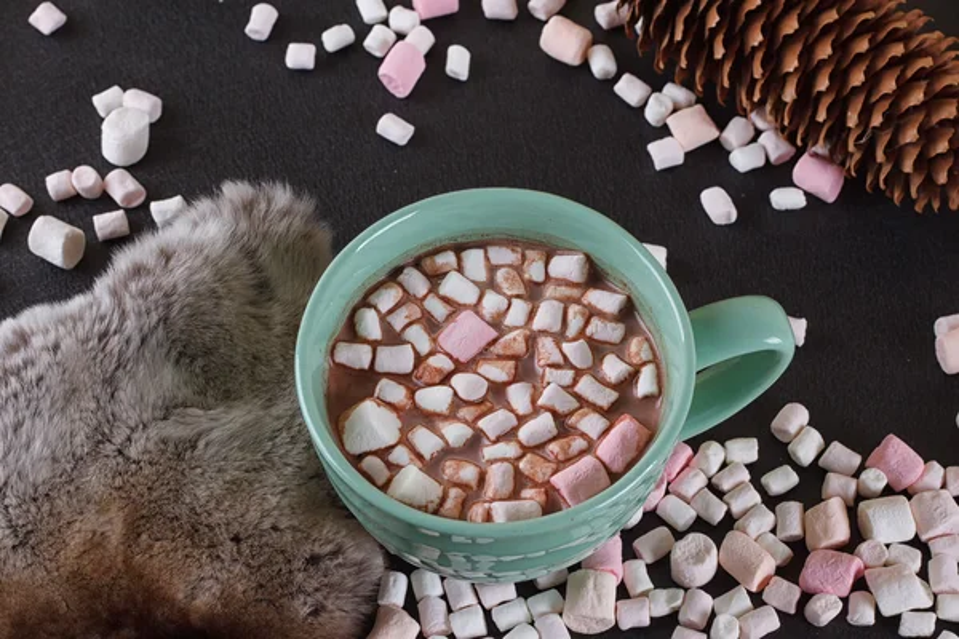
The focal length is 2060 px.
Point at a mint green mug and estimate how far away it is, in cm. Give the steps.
Position in the image: (684, 342)
Edge pixels: (301, 404), (790, 337)
Apparent size = sqrt((790 - 301)^2 + (404 - 337)^2) = 494 px
Actual size: about 14.2 cm
Distance from the camera = focal length * actual size / apparent size = 2060 * 14.2 / 494 = 59.2 cm
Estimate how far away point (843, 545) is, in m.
0.650
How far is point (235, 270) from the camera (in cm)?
66.5
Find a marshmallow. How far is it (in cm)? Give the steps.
Position in the image: (897, 590)
Edge pixels: (867, 577), (932, 603)
Apparent size = sqrt((932 - 867)^2 + (603 - 577)^2) = 70 px
Actual size: about 2.2 cm
Distance from the camera = focal length * actual size / apparent size = 2060 * 2.2 / 70 = 64.7 cm
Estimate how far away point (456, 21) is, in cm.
74.6
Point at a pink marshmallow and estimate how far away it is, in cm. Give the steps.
Position in the image: (830, 572)
Edge pixels: (799, 577), (865, 567)
Apparent size = sqrt((865 - 799)^2 + (577 - 567)^2) = 67 px
Actual size: about 2.1 cm
Distance from the camera = focal length * actual size / apparent size = 2060 * 2.1 / 67 = 64.6 cm
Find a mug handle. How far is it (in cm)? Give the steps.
Position in the image: (736, 357)
Edge pixels: (688, 438), (767, 297)
Apparent size = sqrt((767 - 688)^2 + (438 - 297)^2) = 162 px
Actual size: about 4.6 cm
Distance from the camera = focal length * actual size / apparent size = 2060 * 4.6 / 162 = 58.5 cm
